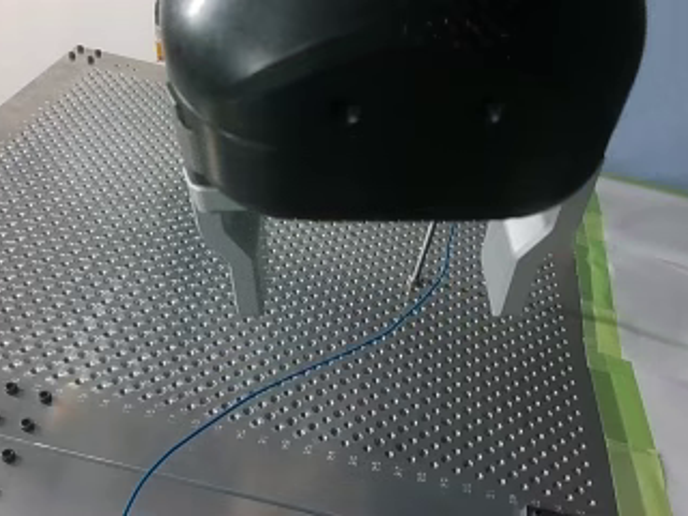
hey which is further back, the spot at [52, 345] or the spot at [108, 222] -> My answer is the spot at [108, 222].
which of the spot at [87, 392] and the spot at [299, 250] does the camera see from farther away -> My answer is the spot at [299, 250].
the spot at [314, 299] vs the spot at [282, 467], which is further away -> The spot at [314, 299] is farther.
